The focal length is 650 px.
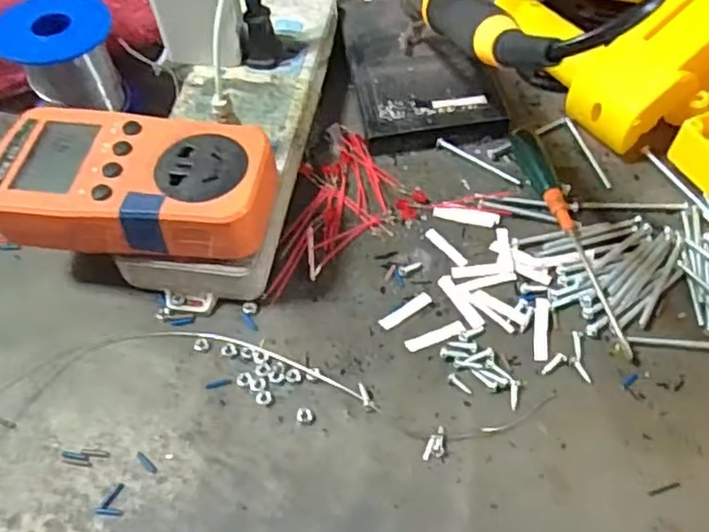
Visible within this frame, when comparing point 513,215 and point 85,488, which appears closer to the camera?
point 85,488

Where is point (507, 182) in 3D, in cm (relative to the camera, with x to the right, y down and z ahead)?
(8.8, -4.8, 37.2)

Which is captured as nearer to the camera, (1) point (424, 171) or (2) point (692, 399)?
(2) point (692, 399)

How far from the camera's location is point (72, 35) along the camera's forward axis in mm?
368

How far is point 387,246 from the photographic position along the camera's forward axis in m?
0.350

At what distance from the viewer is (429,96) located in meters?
0.398

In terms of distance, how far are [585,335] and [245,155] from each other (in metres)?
0.184

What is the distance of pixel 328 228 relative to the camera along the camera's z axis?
0.355 metres

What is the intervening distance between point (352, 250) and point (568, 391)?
13.0cm

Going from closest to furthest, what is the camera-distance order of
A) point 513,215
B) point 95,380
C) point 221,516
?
point 221,516
point 95,380
point 513,215

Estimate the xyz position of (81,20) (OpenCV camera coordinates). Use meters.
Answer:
(-0.154, -0.139, 0.370)

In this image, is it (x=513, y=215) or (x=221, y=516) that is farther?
(x=513, y=215)

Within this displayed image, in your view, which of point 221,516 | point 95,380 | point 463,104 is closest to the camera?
point 221,516

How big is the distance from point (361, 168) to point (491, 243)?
90mm

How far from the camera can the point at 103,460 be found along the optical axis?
0.292 meters

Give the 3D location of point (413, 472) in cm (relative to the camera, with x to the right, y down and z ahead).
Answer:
(2.6, 8.9, 28.1)

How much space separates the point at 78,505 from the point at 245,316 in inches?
4.36

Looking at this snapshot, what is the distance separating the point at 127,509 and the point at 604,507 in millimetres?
201

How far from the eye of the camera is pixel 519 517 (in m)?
0.268

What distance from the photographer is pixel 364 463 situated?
286 millimetres

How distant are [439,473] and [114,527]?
0.139m

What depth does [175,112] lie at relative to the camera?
14.59 inches

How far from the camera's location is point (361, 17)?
441mm
